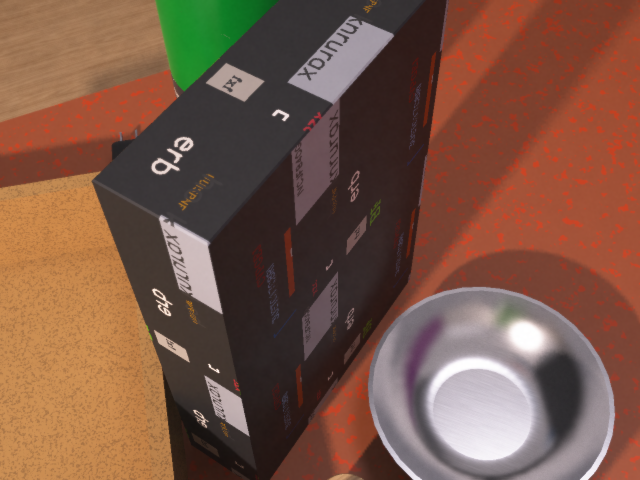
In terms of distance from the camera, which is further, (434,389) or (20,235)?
(20,235)

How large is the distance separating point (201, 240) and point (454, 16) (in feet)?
1.81

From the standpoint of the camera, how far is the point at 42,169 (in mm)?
681

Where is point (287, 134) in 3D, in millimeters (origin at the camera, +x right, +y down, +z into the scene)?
(-13, -42, 330)

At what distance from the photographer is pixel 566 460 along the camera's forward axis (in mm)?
515

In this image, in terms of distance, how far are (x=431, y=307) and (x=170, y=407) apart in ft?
0.61

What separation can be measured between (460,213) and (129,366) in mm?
276

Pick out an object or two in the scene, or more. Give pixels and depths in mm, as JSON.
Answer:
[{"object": "bowl", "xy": [490, 390], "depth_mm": 558}]

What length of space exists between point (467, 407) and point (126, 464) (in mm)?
226

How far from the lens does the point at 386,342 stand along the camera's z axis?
543 mm

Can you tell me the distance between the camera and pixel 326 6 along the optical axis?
0.38 m

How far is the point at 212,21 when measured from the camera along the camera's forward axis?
451mm

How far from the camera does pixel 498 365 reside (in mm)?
569

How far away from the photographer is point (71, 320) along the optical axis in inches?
23.44

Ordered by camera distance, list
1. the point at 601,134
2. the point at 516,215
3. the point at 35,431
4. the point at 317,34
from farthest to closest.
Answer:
the point at 601,134, the point at 516,215, the point at 35,431, the point at 317,34

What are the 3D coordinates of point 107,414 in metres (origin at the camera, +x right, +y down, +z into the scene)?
(-0.142, 0.116, 0.553)

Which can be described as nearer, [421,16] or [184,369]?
[421,16]

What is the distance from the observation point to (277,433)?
1.622ft
